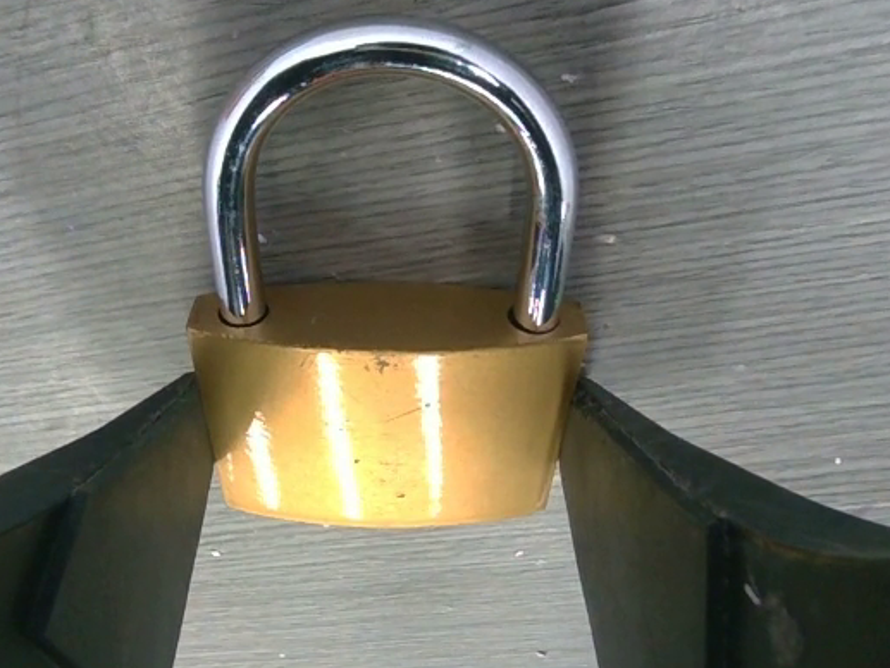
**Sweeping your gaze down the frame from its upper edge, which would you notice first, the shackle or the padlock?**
the shackle

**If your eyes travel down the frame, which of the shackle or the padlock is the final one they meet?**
the padlock

